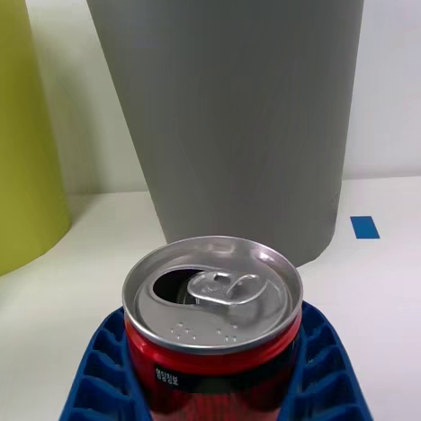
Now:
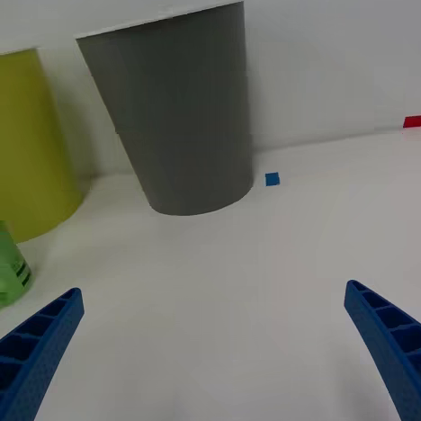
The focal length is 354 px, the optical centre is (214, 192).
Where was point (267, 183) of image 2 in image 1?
[357, 234]
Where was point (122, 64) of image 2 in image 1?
out of view
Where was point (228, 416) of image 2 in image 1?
out of view
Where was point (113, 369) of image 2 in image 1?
out of view
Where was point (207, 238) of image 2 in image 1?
hidden
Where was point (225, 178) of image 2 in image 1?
[300, 223]
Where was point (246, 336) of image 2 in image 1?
out of view
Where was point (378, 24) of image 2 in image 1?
out of view
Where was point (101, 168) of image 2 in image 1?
[105, 182]
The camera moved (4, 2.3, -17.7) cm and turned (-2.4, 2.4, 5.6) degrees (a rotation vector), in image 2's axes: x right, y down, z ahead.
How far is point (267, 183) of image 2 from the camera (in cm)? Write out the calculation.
Match in image 1: (357, 234)
Lens distortion: small
Corrected for the turn = (357, 234) rotated by (2.4, -2.4, -5.6) degrees = (342, 205)
Disparity in x = 342 − 267 = 75 px
Pixels from centre = 342 − 214 = 128 px
Depth = (focal length × move right − pixels from centre × move ahead) / disparity = (354 × 4 − 128 × (-17.7)) / 75 = (1416 − (-2265.6)) / 75 = 3681.6 / 75 = 49.1 cm
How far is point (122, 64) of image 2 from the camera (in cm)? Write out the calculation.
Match in image 1: out of view, so can't triangulate
Depth by eye ≈ 35.0 cm
